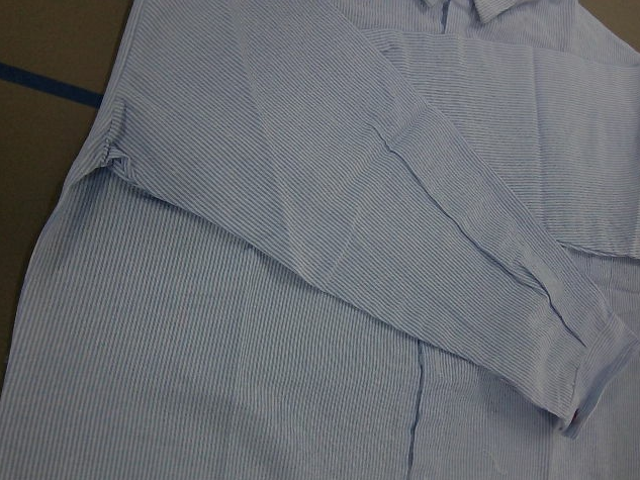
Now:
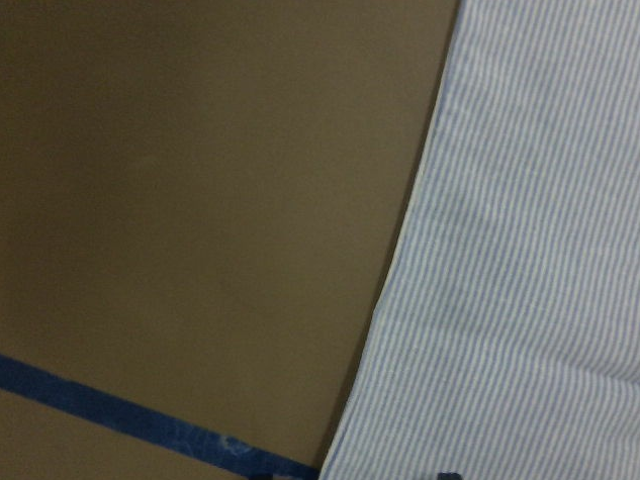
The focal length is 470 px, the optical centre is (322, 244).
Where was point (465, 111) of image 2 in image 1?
out of view
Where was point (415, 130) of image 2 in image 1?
out of view
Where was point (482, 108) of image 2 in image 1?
out of view
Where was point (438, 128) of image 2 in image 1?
out of view
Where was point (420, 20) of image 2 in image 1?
out of view
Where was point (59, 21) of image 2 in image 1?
out of view
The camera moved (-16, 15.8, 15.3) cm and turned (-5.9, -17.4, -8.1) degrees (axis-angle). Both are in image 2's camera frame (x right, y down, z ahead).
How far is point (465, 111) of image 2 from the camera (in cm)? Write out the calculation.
Match in image 1: out of view, so can't triangulate
Depth by eye: about 15.2 cm
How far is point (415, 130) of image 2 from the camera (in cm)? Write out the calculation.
Match in image 1: out of view, so can't triangulate
Depth by eye: about 15.3 cm
